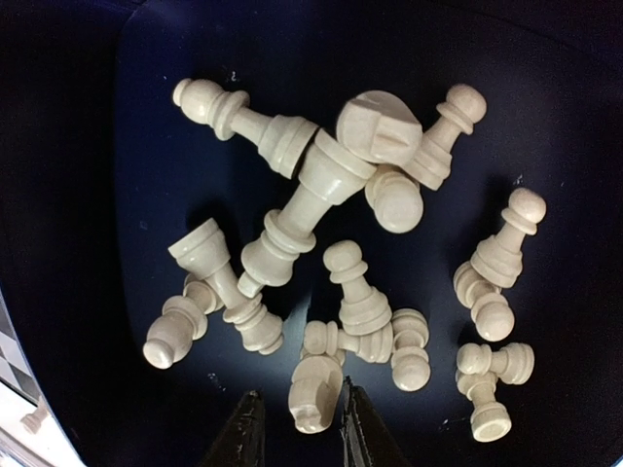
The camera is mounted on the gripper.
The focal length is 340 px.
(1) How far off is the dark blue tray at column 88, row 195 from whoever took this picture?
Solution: 3.8 inches
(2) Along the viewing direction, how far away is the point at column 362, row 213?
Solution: 3.9 inches
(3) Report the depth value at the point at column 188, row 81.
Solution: 3.3 inches
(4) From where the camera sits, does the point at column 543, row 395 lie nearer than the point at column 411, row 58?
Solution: no
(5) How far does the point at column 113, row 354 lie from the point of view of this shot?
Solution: 4.8 inches
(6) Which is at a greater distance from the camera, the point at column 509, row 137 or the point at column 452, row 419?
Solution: the point at column 452, row 419
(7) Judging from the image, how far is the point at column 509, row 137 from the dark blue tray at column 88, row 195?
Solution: 5.3 inches
